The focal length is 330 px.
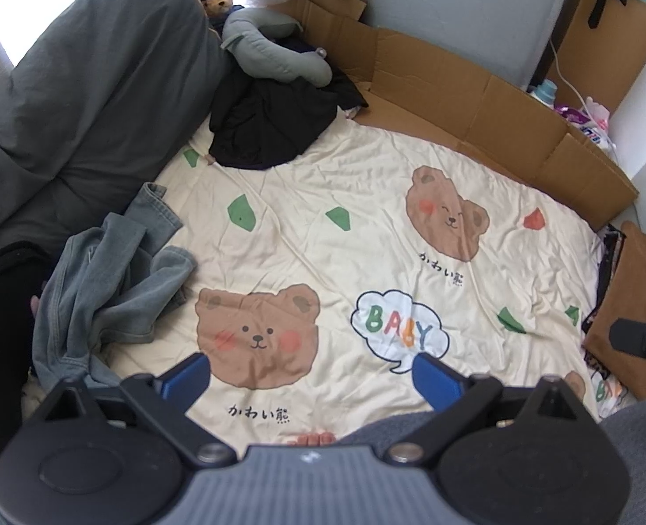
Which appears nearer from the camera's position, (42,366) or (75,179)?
(42,366)

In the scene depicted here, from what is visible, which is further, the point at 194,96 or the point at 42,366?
the point at 194,96

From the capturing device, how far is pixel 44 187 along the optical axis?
412 mm

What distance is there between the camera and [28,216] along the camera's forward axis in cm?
39.7

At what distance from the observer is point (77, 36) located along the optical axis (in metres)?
0.335

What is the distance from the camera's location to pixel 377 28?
625mm

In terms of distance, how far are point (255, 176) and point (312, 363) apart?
1.197 feet

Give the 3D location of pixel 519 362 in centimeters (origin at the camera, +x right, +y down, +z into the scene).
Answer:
(34.0, 16.7, 48.3)

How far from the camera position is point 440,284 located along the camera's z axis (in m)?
0.541

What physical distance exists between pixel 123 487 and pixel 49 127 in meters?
0.587

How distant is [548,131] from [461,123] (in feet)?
0.730

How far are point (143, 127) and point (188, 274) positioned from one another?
302 millimetres

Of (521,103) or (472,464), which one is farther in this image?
(521,103)

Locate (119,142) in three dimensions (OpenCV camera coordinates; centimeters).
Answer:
(-37.4, -22.8, 50.4)

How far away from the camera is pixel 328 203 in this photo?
0.607 meters

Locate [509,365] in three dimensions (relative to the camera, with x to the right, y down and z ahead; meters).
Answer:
(0.318, 0.170, 0.482)

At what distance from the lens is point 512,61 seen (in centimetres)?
53.0

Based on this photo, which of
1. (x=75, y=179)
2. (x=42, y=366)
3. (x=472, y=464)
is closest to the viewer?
(x=472, y=464)

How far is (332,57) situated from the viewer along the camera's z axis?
73.4 centimetres

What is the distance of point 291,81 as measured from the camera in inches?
24.25

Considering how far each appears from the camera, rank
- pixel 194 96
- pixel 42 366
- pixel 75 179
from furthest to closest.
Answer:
pixel 194 96 > pixel 75 179 > pixel 42 366

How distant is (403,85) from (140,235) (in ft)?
2.227

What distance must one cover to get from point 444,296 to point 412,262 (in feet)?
0.263
